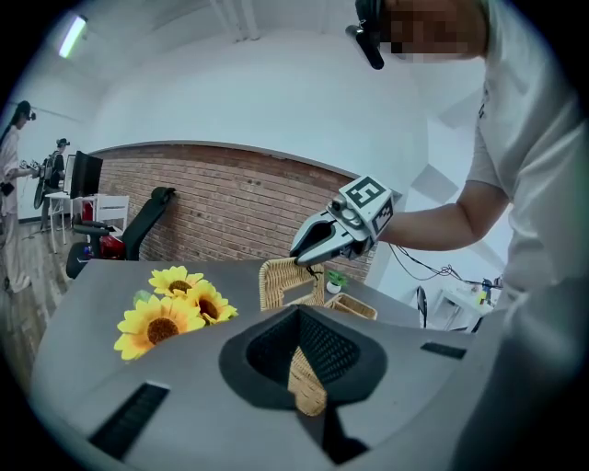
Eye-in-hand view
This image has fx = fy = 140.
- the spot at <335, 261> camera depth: 1087 mm.
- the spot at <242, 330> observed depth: 64 mm.
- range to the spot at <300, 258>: 225 mm.
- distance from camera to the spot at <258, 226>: 1052 mm.
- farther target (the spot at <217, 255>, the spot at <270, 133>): The spot at <217, 255>.
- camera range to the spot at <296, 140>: 824 mm.
